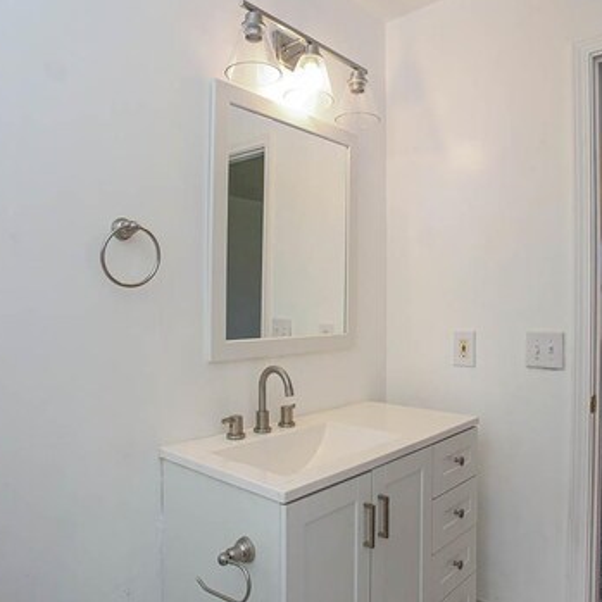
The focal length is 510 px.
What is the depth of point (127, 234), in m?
1.27
